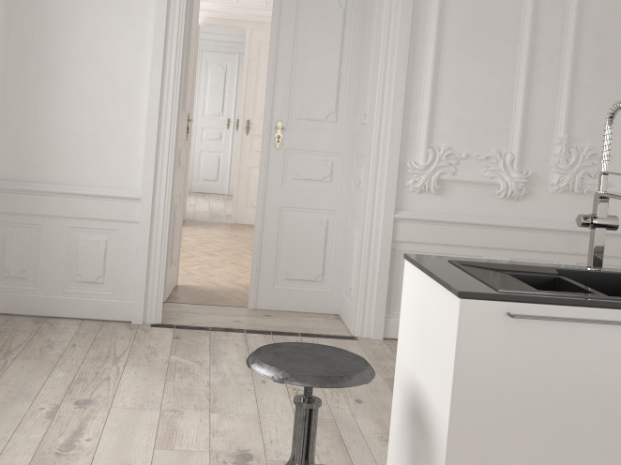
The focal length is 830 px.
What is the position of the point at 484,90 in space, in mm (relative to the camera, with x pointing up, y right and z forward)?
(891, 1089, 5200)

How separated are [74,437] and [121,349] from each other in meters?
1.26

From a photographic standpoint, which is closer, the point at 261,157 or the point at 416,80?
the point at 416,80

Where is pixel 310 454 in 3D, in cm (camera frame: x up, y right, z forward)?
(-68, 0, 264)

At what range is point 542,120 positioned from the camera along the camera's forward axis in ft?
17.3

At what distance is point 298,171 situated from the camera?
5.69 m

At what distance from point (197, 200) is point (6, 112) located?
7.97 metres

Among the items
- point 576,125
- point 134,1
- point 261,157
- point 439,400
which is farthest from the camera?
point 261,157

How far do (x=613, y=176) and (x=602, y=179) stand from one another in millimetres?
2680

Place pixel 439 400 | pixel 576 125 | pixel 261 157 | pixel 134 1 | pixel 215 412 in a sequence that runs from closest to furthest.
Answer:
pixel 439 400 → pixel 215 412 → pixel 134 1 → pixel 576 125 → pixel 261 157

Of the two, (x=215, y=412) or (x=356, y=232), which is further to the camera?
(x=356, y=232)

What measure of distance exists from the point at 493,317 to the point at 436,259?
0.54 m

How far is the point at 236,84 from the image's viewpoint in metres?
13.9

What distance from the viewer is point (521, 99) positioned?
5.21 meters

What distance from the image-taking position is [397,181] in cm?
522

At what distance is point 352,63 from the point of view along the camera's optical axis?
5640mm

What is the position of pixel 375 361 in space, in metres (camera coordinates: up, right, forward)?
(-0.72, 0.36, 4.80)

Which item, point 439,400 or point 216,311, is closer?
point 439,400

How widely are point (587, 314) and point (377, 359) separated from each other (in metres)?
2.59

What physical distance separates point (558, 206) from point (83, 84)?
3064mm

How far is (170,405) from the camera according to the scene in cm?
376

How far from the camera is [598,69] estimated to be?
5.27 m

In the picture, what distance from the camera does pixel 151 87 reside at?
16.1 feet
